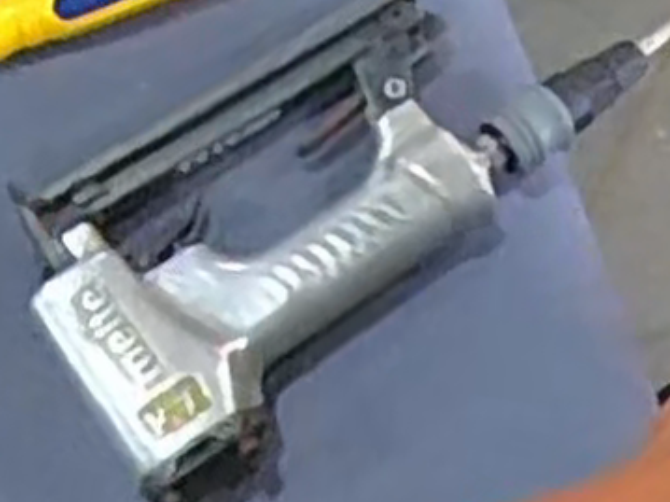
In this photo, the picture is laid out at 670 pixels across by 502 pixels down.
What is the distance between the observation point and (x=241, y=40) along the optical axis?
1.980 ft

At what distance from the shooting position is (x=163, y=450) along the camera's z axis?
515mm

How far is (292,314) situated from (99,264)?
7.2 cm

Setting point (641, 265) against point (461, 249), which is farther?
point (641, 265)

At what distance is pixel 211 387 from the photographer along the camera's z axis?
524mm

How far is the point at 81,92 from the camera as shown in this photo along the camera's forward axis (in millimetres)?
593

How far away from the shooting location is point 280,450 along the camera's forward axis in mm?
552

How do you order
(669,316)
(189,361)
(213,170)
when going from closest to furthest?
(189,361) < (213,170) < (669,316)

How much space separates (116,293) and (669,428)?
0.842 feet

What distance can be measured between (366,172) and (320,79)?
0.04 metres

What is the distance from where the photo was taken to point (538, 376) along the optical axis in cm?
58.5

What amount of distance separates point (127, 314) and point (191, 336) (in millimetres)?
24

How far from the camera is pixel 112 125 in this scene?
1.943 feet

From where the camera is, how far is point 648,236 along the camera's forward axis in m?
1.38

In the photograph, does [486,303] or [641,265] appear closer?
[486,303]

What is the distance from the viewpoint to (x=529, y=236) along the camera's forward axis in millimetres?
596

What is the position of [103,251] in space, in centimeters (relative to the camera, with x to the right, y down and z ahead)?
(-8.4, 0.0, 54.1)

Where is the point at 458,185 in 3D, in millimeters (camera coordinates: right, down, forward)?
(46, -24, 560)

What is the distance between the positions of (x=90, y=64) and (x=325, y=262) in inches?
5.16

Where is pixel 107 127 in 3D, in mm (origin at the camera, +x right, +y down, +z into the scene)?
(-90, -49, 592)

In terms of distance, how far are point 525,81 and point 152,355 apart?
7.65 inches

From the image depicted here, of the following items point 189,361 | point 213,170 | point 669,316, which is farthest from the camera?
point 669,316
